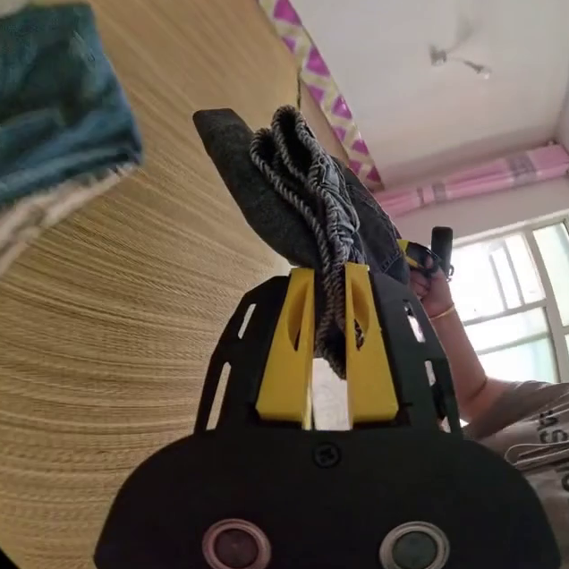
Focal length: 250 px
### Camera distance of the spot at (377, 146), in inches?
~85.2 in

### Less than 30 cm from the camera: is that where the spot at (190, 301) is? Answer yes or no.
No

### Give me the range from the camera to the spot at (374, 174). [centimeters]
~256.9 cm

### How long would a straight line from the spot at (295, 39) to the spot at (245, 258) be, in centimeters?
~169.6 cm

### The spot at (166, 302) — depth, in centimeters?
~39.5 cm

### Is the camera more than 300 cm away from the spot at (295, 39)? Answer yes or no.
No

